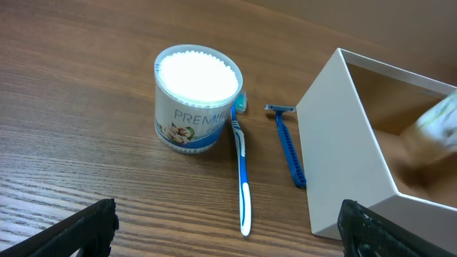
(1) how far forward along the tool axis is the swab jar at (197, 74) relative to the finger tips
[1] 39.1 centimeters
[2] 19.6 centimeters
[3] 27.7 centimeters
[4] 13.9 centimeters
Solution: 4
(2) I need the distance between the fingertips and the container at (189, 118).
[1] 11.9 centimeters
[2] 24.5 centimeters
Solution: 1
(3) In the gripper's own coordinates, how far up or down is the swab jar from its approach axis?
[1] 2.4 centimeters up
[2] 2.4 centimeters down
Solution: 1
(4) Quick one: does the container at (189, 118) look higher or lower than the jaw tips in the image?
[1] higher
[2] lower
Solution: 1
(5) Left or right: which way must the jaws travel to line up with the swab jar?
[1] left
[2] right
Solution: 1
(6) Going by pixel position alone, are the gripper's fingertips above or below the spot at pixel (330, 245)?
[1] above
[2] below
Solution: 1
